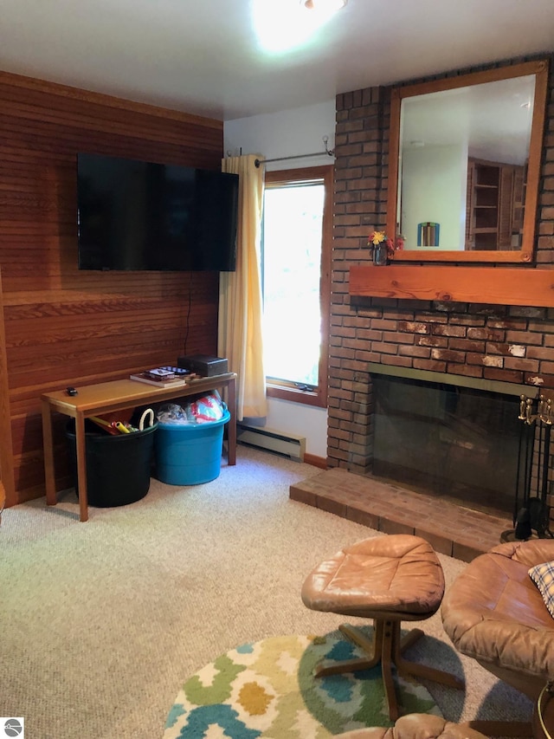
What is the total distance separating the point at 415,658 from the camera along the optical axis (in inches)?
84.6

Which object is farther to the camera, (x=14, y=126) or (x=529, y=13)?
(x=14, y=126)

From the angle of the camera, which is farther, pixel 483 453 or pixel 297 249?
pixel 297 249

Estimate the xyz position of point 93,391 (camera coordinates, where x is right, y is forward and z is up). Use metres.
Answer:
(-1.05, 3.35, -0.12)

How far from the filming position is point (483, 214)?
2963mm

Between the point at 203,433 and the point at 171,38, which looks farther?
the point at 203,433

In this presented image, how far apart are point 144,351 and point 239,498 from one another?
1183 millimetres

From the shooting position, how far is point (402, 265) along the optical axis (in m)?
3.29

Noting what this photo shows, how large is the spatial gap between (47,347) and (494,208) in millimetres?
2525

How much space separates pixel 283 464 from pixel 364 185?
73.8 inches

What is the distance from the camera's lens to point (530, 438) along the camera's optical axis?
293cm

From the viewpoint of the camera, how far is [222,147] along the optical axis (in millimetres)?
4184

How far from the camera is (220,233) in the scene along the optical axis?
387cm

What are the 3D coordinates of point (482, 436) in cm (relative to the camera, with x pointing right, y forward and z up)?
(110, 314, -36)

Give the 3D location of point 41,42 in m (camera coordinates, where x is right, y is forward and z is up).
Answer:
(-1.05, 2.62, 1.46)

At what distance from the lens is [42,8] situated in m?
2.25

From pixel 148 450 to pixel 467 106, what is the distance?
2.54 m

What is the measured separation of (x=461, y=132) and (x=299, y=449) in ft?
7.21

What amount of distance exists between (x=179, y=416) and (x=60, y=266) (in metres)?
1.11

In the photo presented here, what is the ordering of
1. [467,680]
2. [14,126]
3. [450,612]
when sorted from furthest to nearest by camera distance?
[14,126] > [467,680] > [450,612]

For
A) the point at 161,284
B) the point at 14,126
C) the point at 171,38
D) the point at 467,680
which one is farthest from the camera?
the point at 161,284

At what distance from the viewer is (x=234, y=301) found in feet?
13.5

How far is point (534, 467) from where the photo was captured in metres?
2.95
